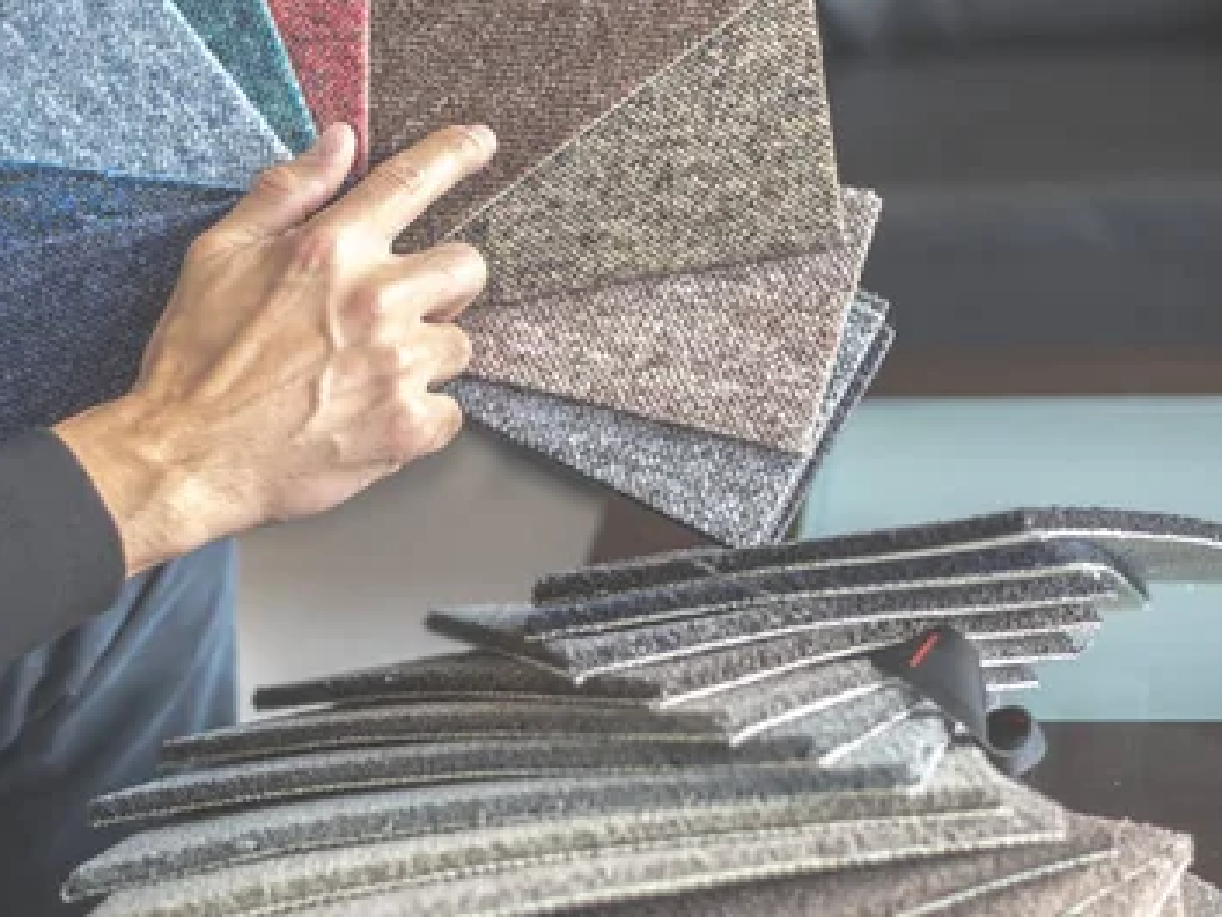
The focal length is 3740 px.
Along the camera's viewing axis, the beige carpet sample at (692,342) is 119 cm out.
